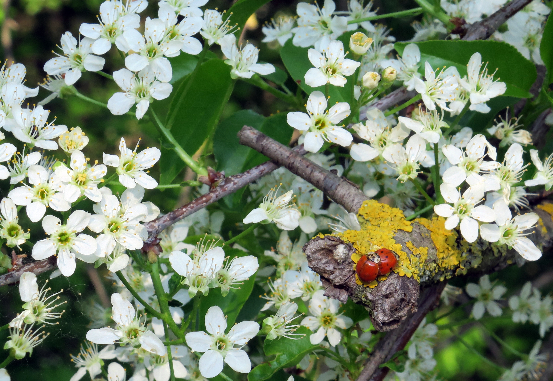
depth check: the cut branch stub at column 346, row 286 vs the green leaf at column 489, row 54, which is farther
the green leaf

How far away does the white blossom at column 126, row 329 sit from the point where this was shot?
16.1 centimetres

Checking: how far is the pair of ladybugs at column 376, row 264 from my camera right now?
14.6 centimetres

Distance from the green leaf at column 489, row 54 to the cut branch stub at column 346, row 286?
7.5 centimetres

